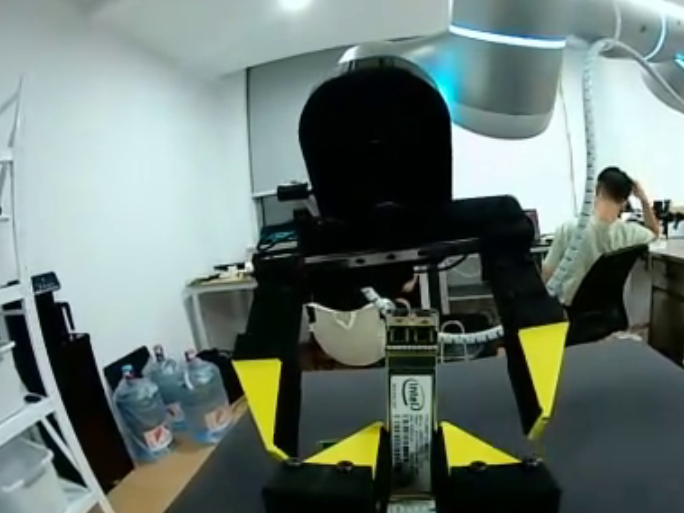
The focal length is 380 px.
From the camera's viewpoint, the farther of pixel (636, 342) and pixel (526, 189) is pixel (526, 189).
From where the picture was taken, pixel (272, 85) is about 3.3 m away.
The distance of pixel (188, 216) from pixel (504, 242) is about 2.9 m.
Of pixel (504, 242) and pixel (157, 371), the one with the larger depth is pixel (157, 371).
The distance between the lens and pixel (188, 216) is 2.8 m.
